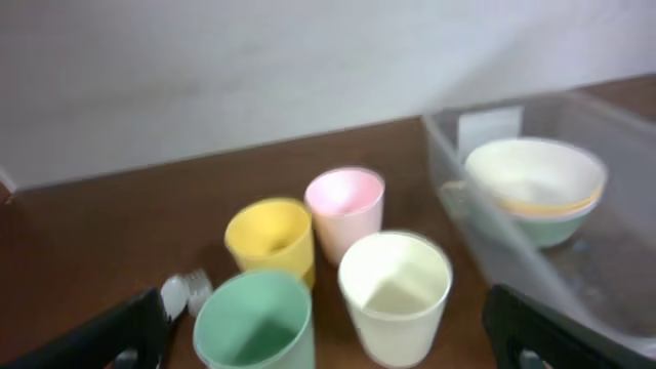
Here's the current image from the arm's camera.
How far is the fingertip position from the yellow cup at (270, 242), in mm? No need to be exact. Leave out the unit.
249
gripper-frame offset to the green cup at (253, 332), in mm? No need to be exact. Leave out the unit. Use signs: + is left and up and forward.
[+61, -154, +119]
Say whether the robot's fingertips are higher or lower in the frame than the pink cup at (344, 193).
lower
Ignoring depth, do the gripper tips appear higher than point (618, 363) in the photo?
yep
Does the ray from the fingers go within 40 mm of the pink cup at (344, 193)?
nope
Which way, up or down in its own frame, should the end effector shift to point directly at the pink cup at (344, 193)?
down
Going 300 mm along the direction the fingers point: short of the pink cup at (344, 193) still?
nope
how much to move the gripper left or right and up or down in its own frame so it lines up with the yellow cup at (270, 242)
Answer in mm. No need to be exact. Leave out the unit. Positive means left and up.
[+59, -127]
